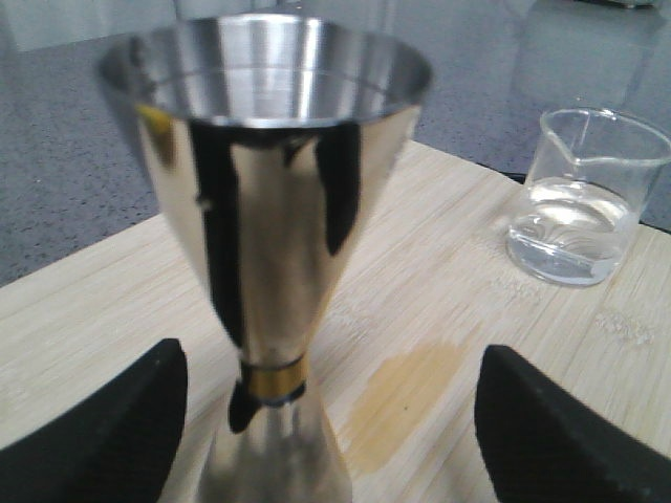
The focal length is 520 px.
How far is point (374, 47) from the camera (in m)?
0.10
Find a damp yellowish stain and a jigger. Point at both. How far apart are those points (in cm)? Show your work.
Damp yellowish stain: pixel (404, 398), depth ~ 16.5 cm
Jigger: pixel (276, 230), depth ~ 6.8 cm
Difference across the image ~ 6.1 cm
Depth difference = 16.5 - 6.8 = 9.7 cm
Straight-line distance = sqrt(difference across the image**2 + depth difference**2) = sqrt(6.1**2 + 9.7**2) = 11.5 cm
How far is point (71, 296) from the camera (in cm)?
19.4
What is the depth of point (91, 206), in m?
0.27
